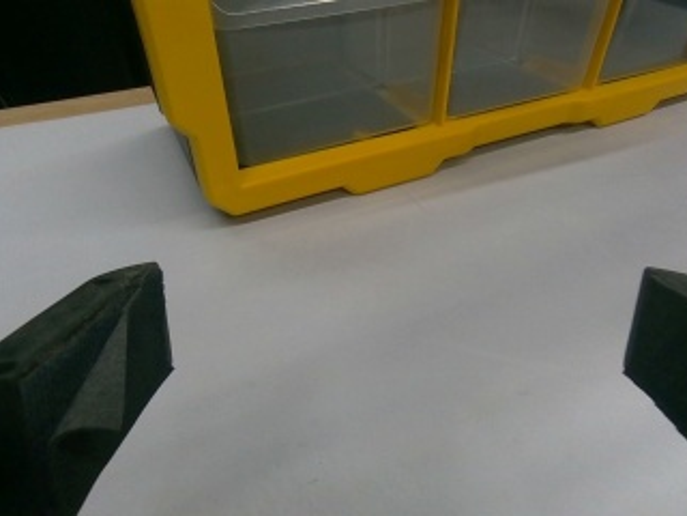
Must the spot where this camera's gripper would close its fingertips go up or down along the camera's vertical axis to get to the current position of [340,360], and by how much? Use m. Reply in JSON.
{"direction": "down", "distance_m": 0.030}

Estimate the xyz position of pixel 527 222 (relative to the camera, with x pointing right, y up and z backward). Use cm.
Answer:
(9.4, 1.8, -23.6)

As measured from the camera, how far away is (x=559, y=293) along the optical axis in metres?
0.20

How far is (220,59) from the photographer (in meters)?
0.19

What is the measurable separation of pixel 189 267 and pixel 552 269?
0.16 meters

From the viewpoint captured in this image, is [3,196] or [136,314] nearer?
[136,314]

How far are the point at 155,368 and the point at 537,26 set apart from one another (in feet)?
0.90

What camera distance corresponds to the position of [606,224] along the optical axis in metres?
0.23

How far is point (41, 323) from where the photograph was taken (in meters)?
0.07

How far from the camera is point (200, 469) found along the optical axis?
141mm

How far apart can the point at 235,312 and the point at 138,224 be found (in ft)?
0.28

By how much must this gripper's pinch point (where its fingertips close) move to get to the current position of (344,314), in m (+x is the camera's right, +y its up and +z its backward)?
(-0.011, -0.015, -0.075)

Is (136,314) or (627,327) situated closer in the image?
(136,314)

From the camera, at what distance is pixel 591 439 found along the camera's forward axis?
0.478ft

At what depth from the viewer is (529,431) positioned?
0.488 ft

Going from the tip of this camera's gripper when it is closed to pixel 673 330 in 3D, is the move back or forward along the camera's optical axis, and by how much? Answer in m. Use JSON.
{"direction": "back", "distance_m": 0.034}

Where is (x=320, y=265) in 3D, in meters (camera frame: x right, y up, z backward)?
(-0.010, -0.003, -0.212)

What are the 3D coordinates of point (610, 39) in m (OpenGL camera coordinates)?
(0.171, 0.140, -0.294)

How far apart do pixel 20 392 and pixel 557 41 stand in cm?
31.1

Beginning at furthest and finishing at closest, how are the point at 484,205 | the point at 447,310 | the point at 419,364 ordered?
the point at 484,205 → the point at 447,310 → the point at 419,364

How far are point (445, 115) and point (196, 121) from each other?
141 mm

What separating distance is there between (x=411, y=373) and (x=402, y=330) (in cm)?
2.0

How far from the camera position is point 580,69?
0.974 ft

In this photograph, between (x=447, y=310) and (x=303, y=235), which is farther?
(x=303, y=235)

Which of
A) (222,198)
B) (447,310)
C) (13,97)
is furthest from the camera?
(13,97)

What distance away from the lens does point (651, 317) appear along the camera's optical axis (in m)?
0.08

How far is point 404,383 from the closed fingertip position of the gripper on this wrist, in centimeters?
6.2
